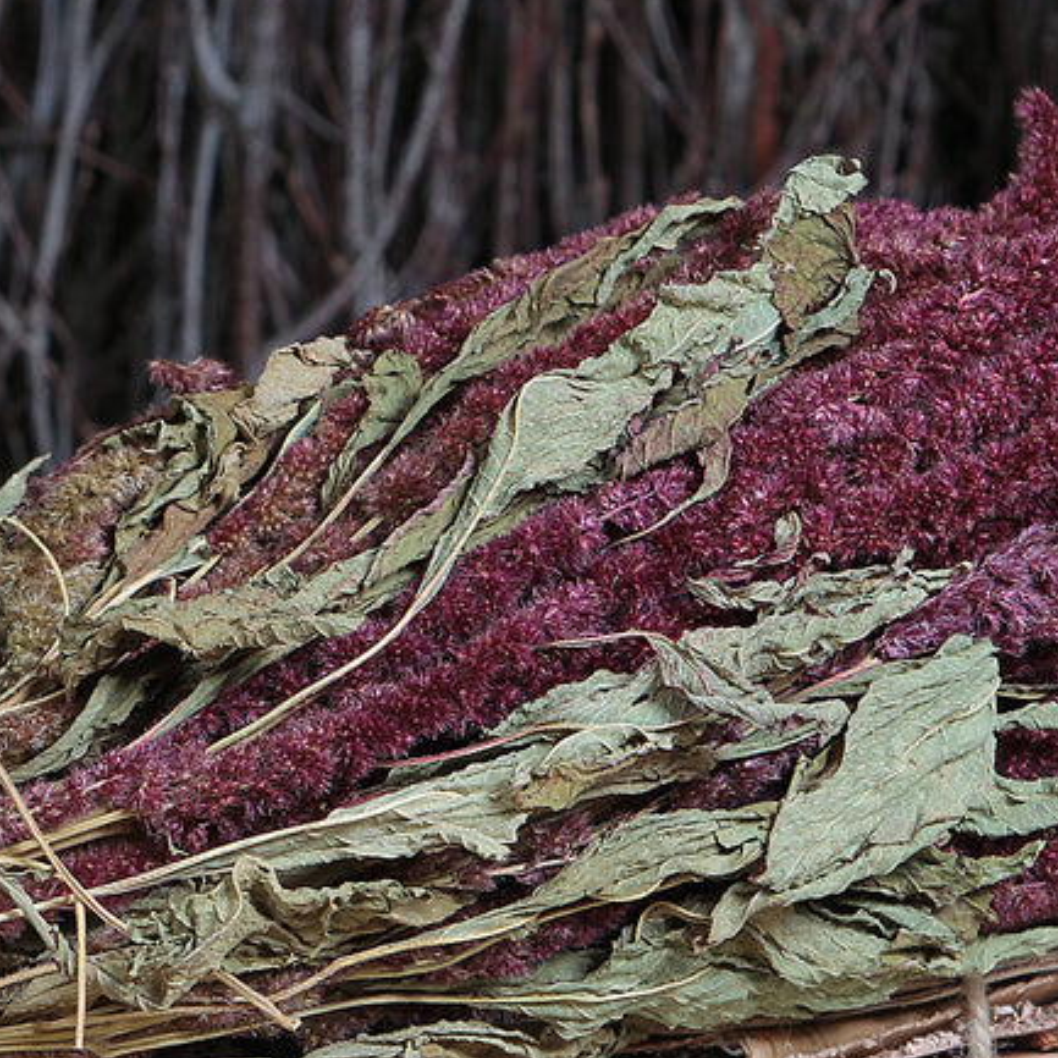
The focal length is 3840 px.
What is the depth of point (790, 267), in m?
0.678
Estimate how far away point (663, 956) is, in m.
0.635
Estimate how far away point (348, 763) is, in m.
0.627
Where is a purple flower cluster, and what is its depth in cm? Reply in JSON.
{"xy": [971, 460], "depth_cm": 64.3}
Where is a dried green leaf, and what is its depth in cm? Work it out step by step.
Location: (890, 775)
Opposite edges: (778, 902), (993, 651)
Span in the image = sqrt((993 - 778)**2 + (902 - 651)**2) = 330 px
True span ~ 5.4 cm
Depth = focal length * true span / span in the image = 3840 * 5.4 / 330 = 62.8 cm
